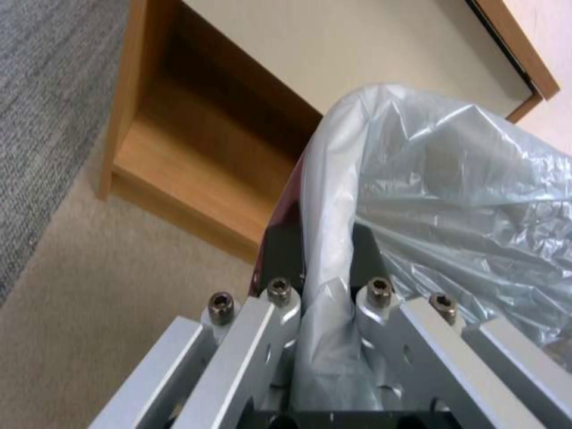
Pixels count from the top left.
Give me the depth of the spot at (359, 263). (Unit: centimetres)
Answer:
10.1 cm.
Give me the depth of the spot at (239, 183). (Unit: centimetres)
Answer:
51.6 cm.
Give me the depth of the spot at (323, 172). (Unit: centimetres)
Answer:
10.4 cm.
